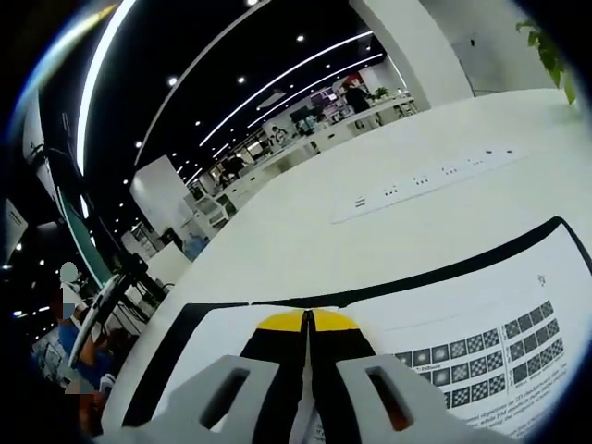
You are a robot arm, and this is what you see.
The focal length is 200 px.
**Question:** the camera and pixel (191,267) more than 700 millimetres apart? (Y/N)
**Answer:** N

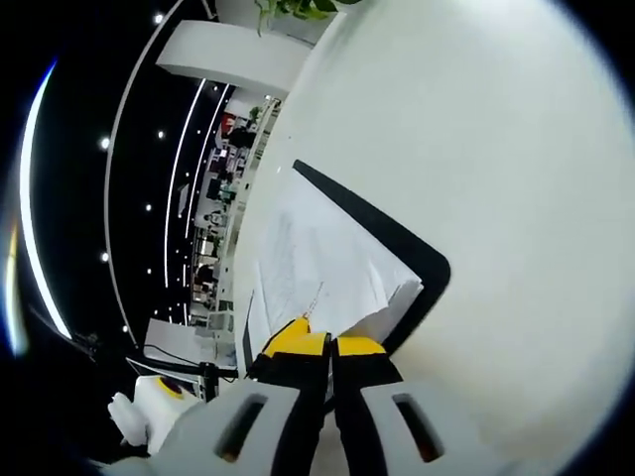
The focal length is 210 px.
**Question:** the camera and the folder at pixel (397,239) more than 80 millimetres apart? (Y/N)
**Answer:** Y

